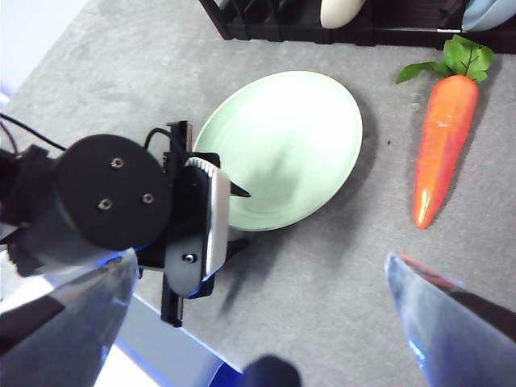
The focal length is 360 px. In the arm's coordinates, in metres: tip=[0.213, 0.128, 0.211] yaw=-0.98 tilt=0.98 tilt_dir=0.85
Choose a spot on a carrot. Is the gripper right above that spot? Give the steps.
Carrot: at (439, 145)
Where the gripper would land: (351, 350)
Error right in the picture ≈ 0.100 m
Error up in the picture ≈ 0.151 m
Picture right, in the arm's axes = (cos(yaw), sin(yaw)) = (cos(-0.98), sin(-0.98)) = (0.557, -0.830)
Picture up, in the arm's axes = (-sin(yaw), cos(yaw)) = (0.830, 0.557)
Move = error right · picture right + error up · picture up = 0.100 · (0.557, -0.830) + 0.151 · (0.830, 0.557) = (0.181, 0.001) m
Target = tip + move = (0.213, 0.128) + (0.181, 0.001) = (0.394, 0.129) m
Length of the move = √(0.181² + 0.001²) = 0.181 m
Lined up (within 0.02 m)? 0.181 ≥ 0.02, so no
